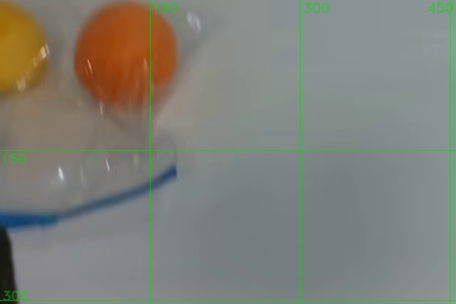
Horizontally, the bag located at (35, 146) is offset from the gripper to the left.
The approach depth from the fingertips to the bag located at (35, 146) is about 34.7 centimeters.
